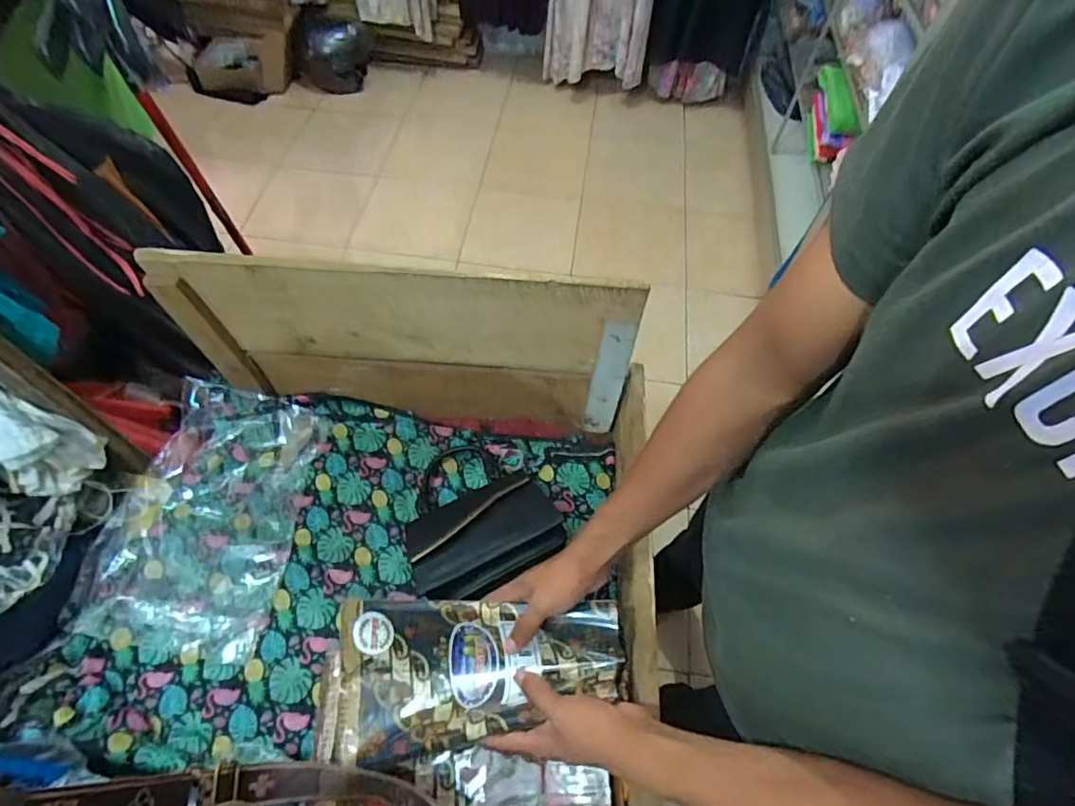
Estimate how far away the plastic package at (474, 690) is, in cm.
56.8
